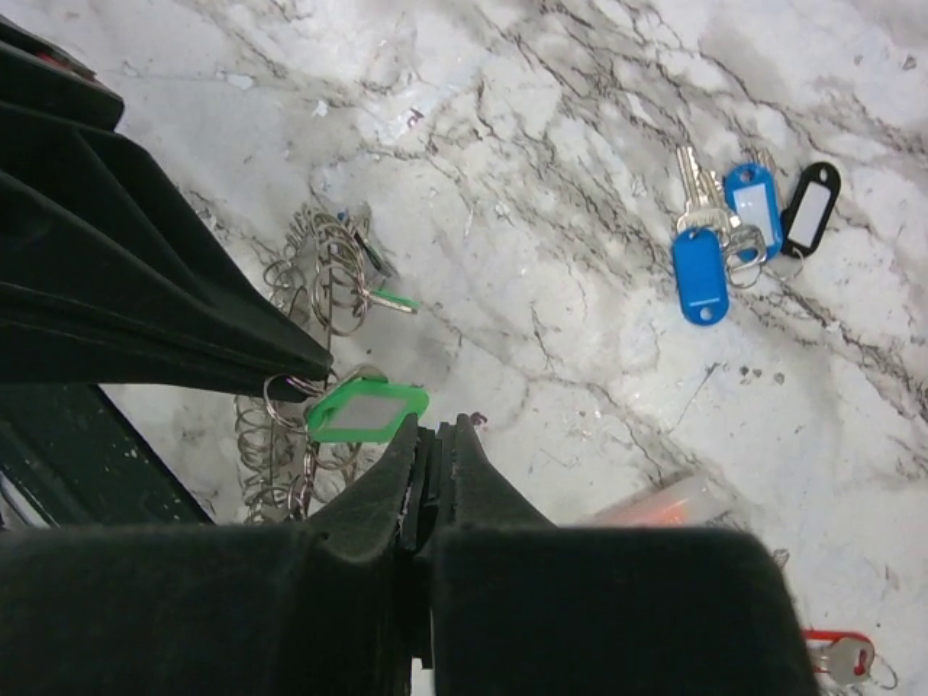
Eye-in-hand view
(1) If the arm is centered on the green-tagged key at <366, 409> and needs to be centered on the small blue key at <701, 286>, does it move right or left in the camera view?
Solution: Right
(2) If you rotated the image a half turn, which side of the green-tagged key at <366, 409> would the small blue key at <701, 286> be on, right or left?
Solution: Left
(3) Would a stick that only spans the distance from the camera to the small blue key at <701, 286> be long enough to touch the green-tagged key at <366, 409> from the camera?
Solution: Yes
